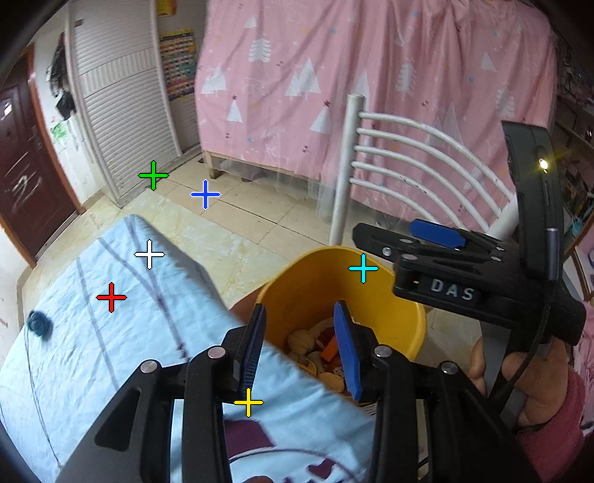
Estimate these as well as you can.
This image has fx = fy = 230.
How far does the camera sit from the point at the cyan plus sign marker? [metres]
Around 0.365 m.
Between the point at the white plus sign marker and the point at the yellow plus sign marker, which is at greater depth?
The point at the white plus sign marker sits farther back.
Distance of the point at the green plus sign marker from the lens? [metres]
1.631 m from the camera.
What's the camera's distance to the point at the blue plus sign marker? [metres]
That's 1.526 m.
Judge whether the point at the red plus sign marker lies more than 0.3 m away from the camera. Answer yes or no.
No
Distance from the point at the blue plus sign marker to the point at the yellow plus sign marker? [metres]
That's roughly 1.627 m.
